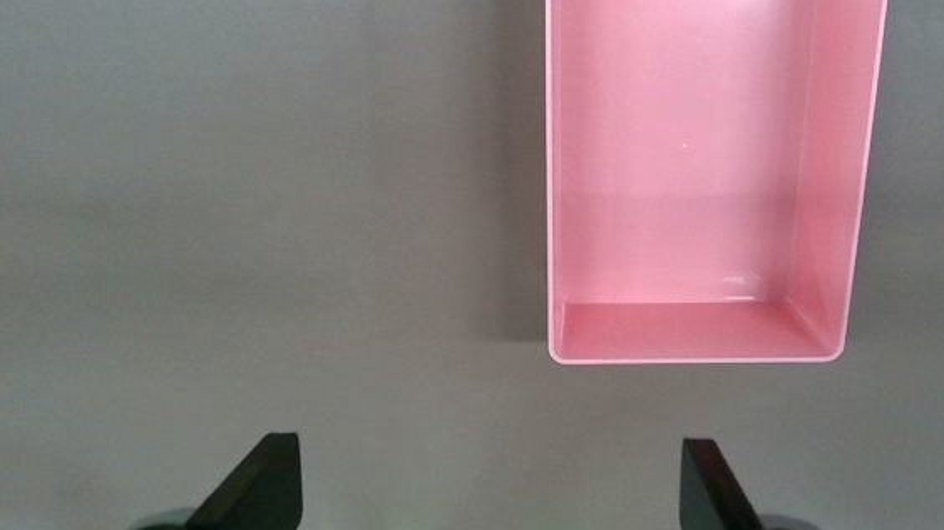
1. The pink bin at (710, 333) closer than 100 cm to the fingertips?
Yes.
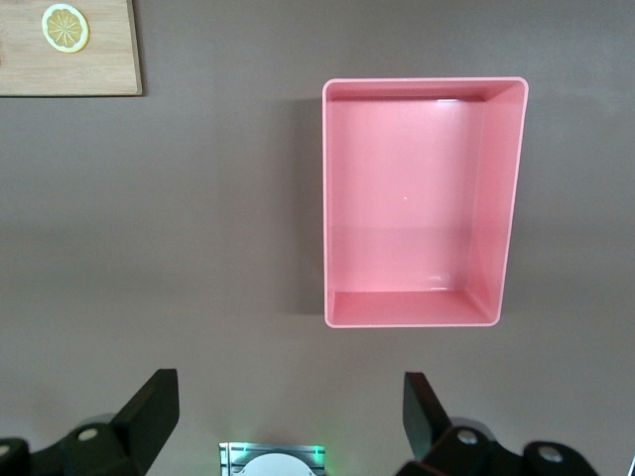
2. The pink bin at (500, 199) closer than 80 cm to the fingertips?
Yes.
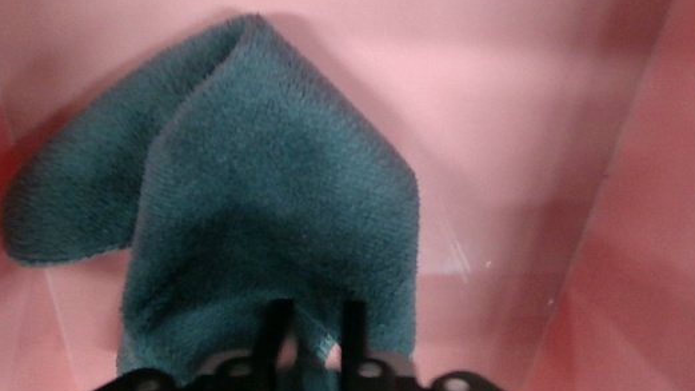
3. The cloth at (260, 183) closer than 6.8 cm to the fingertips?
Yes.
